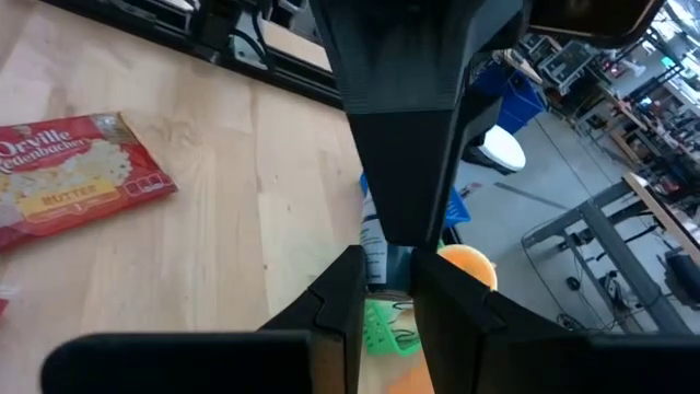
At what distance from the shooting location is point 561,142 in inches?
198.56

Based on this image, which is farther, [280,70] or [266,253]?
[280,70]

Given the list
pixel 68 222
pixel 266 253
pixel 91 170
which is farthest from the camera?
pixel 266 253

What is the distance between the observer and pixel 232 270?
0.329 m

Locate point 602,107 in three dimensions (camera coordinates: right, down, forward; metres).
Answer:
(3.771, -1.379, 5.289)

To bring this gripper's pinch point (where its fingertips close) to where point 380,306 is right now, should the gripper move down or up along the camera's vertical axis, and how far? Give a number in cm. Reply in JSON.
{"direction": "down", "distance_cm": 8.3}

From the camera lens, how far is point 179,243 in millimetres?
315

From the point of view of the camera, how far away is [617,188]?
7.397 feet

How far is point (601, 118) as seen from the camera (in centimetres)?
532.0

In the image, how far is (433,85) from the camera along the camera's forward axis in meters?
0.090

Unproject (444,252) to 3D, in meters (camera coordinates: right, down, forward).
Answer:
(0.107, 0.061, 0.410)

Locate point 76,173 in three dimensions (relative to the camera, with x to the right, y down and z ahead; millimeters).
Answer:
(-219, -21, 279)

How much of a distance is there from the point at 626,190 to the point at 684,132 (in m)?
3.608

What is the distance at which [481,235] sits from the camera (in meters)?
2.373

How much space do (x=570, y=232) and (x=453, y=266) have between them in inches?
119.24

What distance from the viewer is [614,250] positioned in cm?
225.4

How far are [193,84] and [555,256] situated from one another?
10.051 feet

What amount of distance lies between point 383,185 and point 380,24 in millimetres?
43

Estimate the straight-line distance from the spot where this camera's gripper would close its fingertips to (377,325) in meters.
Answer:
0.248

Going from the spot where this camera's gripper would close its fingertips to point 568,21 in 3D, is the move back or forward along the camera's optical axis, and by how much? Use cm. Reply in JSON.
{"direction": "forward", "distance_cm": 3.0}

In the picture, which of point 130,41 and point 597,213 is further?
point 597,213

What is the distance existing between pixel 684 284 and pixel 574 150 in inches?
113.23

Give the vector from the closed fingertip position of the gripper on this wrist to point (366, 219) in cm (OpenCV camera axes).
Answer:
(-0.6, -1.2, -0.1)

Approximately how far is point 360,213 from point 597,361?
0.442 m

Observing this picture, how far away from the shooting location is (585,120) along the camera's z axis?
543.4 cm

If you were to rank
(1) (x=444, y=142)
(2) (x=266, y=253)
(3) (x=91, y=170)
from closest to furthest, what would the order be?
(1) (x=444, y=142) < (3) (x=91, y=170) < (2) (x=266, y=253)

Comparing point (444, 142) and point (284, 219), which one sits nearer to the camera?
point (444, 142)
